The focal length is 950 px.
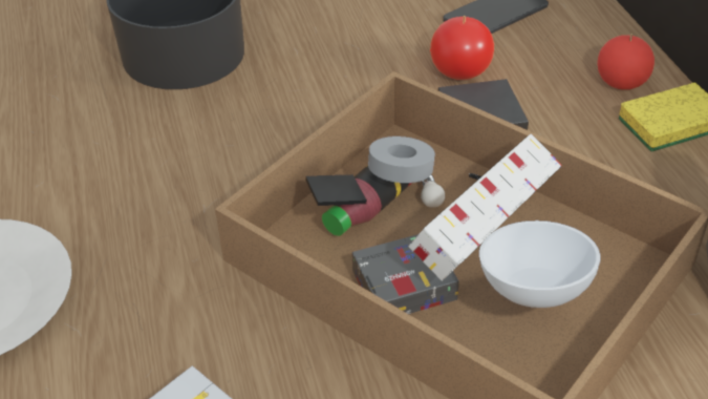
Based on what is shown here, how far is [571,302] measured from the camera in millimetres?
951

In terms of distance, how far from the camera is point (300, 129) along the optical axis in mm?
1169

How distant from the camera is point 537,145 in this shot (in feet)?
3.255

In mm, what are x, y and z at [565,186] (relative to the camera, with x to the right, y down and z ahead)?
(234, -14, 1039)

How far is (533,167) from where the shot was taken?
0.972 m

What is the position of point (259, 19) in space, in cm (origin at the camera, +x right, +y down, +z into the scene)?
(-13.5, -25.7, 135.5)

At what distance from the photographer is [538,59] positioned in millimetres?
1270

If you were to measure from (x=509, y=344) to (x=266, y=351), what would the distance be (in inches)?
9.26

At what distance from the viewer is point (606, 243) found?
3.317 feet

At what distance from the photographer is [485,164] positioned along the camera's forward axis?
1.103 m

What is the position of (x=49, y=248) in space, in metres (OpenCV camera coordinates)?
(-0.320, 0.051, 1.005)

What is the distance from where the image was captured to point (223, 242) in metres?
0.985

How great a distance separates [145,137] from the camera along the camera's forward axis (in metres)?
1.164
